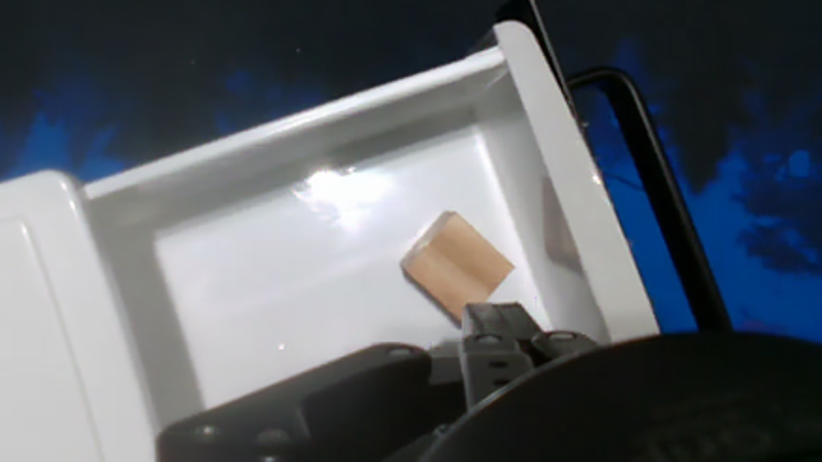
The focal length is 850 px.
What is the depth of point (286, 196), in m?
0.344
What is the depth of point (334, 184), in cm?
34.5
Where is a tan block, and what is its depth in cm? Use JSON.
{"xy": [455, 263], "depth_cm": 31.4}
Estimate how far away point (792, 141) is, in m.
0.450
